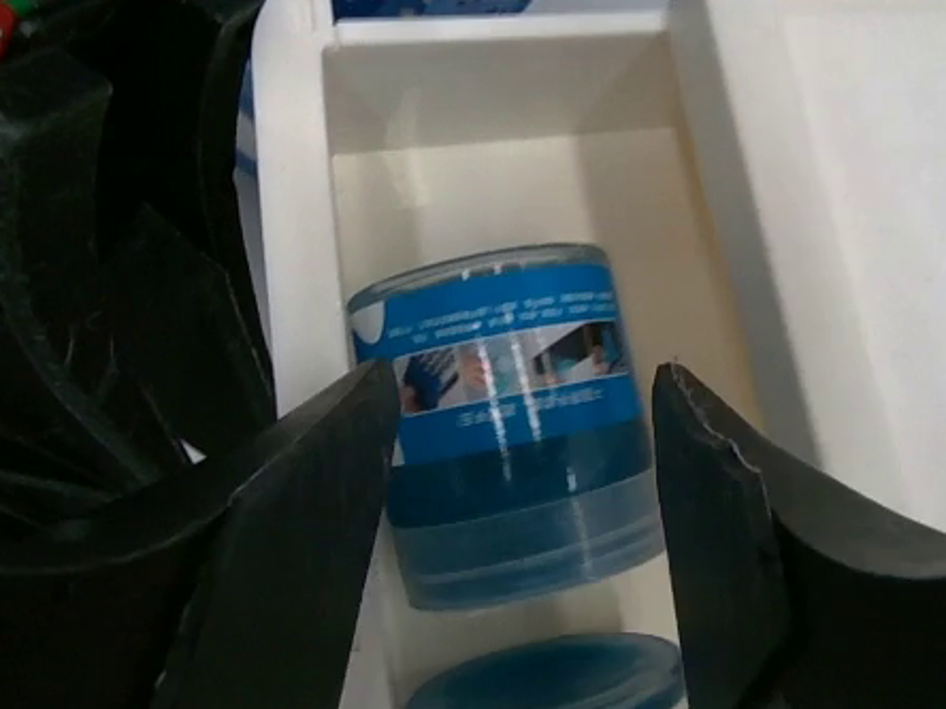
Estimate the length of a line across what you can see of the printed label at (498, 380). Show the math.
True span ≈ 3.2 cm
Endpoints: (476, 277), (512, 445)
Span in the image = √((512 - 476)² + (445 - 277)²) = 172 px
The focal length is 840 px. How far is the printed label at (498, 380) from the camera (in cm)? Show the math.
Depth = focal length · true span / span in the image = 840 · 3.2 / 172 = 15.6 cm
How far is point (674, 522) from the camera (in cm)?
13.1
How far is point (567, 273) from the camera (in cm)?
16.2
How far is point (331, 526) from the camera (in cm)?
11.1
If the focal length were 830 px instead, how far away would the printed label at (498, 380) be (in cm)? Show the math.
Depth = focal length · true span / span in the image = 830 · 3.2 / 172 = 15.4 cm
